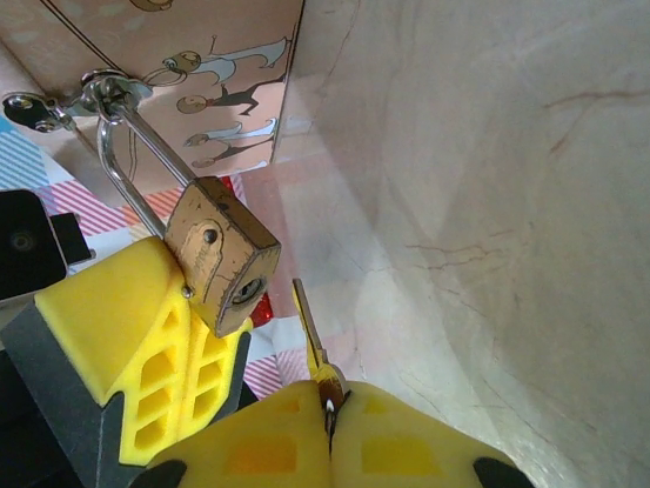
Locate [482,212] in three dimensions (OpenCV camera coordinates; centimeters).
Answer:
(2.4, -0.5, 7.0)

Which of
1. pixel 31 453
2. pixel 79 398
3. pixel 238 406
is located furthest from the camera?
pixel 238 406

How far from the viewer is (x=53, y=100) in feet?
0.422

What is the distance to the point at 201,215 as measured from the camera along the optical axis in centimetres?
10.3

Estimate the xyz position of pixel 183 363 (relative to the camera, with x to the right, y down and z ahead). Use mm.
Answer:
(-37, 31, 121)

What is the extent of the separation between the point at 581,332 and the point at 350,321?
119 mm

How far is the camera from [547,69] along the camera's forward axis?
1.98 inches

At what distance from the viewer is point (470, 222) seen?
0.244 feet

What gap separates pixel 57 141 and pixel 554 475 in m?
0.160

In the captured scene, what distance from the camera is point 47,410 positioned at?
0.123 meters

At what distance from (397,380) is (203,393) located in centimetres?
5.7

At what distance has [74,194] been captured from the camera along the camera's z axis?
26.67 inches

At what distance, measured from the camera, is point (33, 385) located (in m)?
0.125

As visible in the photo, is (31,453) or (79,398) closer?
(79,398)

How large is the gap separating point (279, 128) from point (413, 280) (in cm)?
12.1

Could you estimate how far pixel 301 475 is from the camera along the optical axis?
0.061 metres

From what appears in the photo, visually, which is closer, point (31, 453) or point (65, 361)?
point (65, 361)

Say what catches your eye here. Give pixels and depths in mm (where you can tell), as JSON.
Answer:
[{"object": "padlock", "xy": [223, 254], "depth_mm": 100}, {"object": "key", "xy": [308, 325]}]
